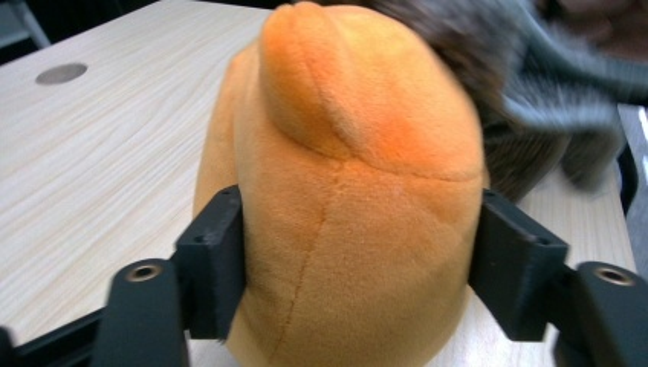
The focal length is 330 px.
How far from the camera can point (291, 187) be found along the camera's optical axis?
0.233ft

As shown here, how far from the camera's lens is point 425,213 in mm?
71

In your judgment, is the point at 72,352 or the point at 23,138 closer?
the point at 72,352

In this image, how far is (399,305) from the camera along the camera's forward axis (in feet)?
0.239

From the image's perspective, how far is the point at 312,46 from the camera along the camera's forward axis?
0.067 metres

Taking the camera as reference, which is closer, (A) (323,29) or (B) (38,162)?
(A) (323,29)

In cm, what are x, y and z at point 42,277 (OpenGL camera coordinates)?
(-15.8, -5.3, -18.5)

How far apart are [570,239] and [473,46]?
164 millimetres

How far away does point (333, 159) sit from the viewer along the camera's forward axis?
69 mm

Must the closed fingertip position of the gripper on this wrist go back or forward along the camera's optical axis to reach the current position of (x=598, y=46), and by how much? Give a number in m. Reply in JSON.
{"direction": "forward", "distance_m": 0.056}

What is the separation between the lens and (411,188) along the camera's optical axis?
6.9 centimetres

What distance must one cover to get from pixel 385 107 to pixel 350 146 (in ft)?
0.037

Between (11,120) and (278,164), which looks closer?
(278,164)

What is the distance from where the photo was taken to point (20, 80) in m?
0.352

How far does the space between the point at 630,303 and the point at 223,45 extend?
0.424 m

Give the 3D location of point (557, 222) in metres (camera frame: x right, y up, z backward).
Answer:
(0.142, -0.024, -0.201)

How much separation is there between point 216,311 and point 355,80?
0.184 feet

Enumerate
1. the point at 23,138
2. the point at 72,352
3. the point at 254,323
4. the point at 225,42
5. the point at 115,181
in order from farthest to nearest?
the point at 225,42 → the point at 23,138 → the point at 115,181 → the point at 254,323 → the point at 72,352

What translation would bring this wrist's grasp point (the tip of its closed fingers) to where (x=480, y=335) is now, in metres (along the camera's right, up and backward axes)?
(0.064, -0.064, -0.042)

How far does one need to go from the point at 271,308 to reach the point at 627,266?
206mm

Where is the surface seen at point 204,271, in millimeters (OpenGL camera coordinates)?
(-24, -18, -67)

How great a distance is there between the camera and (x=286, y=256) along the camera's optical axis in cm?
7.2

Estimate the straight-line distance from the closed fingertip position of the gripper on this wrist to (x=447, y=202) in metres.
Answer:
0.045

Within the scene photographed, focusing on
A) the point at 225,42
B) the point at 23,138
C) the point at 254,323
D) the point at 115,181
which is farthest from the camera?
the point at 225,42

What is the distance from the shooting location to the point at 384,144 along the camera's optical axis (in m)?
0.068

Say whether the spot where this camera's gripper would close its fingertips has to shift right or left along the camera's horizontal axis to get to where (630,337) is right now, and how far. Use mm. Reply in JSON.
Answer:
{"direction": "right", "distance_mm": 34}

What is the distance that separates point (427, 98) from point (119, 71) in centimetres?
39.0
